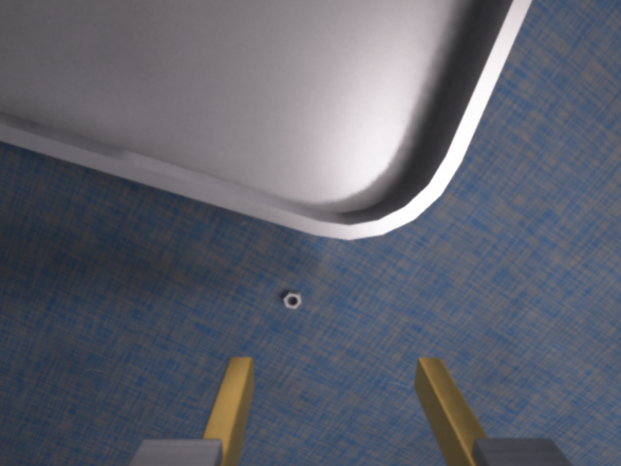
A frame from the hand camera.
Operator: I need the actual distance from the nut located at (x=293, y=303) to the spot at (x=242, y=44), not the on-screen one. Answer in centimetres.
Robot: They're about 14.2 centimeters apart.
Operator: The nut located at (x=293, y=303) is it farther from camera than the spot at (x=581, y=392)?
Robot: Nope.
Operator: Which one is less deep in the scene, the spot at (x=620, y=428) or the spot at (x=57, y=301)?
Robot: Looks like the spot at (x=57, y=301).
